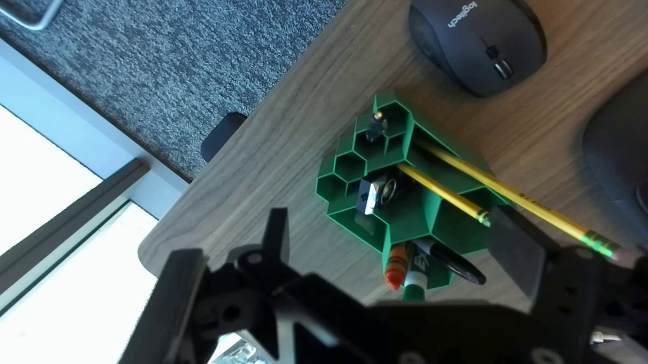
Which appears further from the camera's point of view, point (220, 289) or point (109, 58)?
point (109, 58)

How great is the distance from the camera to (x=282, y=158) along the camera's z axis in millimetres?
350

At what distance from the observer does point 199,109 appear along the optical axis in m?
1.120

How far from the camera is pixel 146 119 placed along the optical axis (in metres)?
1.151

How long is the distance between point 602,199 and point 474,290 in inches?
5.65

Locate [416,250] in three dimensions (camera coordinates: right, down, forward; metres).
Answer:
(0.072, 0.053, 0.285)

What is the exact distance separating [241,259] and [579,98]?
299mm

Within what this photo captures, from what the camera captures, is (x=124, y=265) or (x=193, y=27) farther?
(x=124, y=265)

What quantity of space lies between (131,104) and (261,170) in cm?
96.6

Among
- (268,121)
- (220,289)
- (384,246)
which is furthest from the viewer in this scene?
(268,121)

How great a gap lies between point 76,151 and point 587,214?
135.0cm

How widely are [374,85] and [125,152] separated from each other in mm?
1099

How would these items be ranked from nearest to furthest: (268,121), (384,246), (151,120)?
(384,246) < (268,121) < (151,120)

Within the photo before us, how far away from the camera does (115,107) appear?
1146mm

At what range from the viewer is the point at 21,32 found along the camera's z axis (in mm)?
1080

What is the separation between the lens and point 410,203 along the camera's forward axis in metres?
0.288

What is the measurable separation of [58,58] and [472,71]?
1254mm

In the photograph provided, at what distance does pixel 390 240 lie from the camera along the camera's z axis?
0.274 m

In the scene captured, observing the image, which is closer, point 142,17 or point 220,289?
point 220,289

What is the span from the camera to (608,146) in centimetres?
28.5

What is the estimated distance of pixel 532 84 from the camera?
29.0 cm

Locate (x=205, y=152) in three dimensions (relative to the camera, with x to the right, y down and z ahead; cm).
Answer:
(-12.4, -3.1, 39.1)

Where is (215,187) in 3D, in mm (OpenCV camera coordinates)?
(-109, 6, 375)
